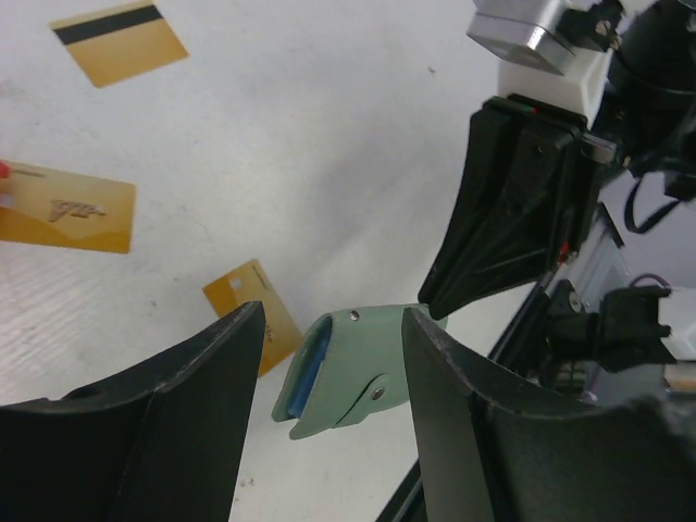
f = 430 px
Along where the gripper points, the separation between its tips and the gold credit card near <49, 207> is 0.125 m.
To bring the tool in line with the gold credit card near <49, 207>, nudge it left.
